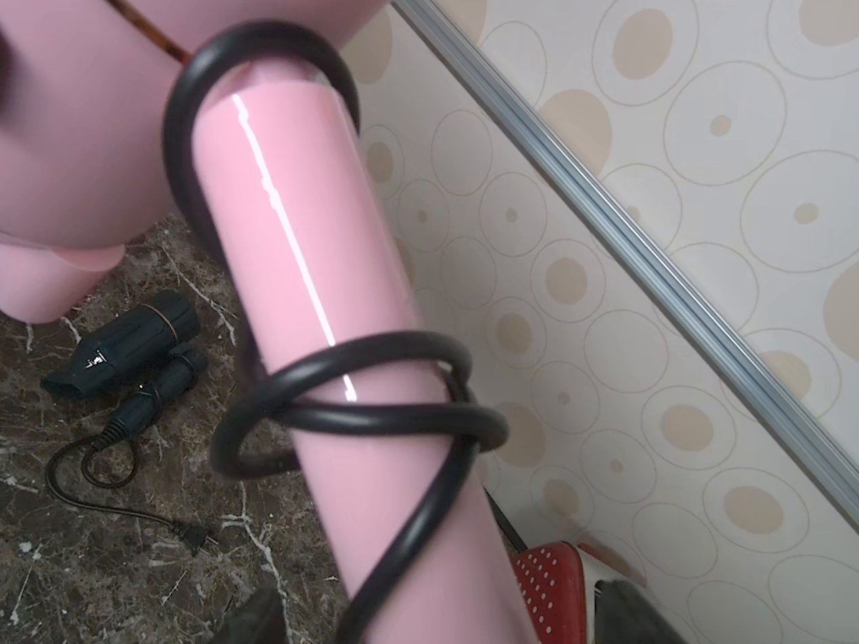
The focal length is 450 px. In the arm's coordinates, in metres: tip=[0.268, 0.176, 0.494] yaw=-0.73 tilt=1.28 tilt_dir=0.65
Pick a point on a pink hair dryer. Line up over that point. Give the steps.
Pink hair dryer: pixel (18, 69)
Going straight down, the gripper lands: below the image
Gap right in the image ≈ -0.108 m
Gap up in the image ≈ 0.062 m
Image right, in the arm's axes = (cos(yaw), sin(yaw)) = (cos(-0.73), sin(-0.73)) = (0.745, -0.667)
Image up, in the arm's axes = (-sin(yaw), cos(yaw)) = (0.667, 0.745)
Move = gap right * image right + gap up * image up = -0.108 * (0.745, -0.667) + 0.062 * (0.667, 0.745) = (-0.039, 0.118) m
New position = tip + move = (0.268, 0.176) + (-0.039, 0.118) = (0.229, 0.294) m
Distance to move = sqrt((-0.039)^2 + 0.118^2) = 0.124 m
Lined up already (within 0.02 m)? 0.124 >= 0.02, so no
